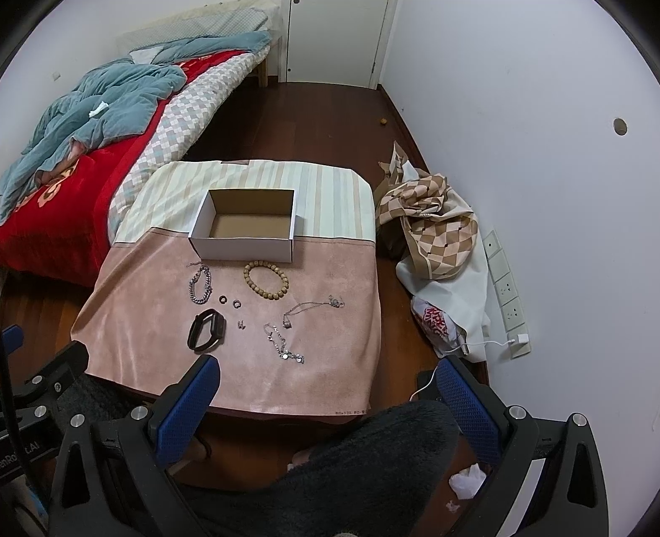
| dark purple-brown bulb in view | False |
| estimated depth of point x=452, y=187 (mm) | 1064 |
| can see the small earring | True |
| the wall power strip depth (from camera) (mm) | 700 |
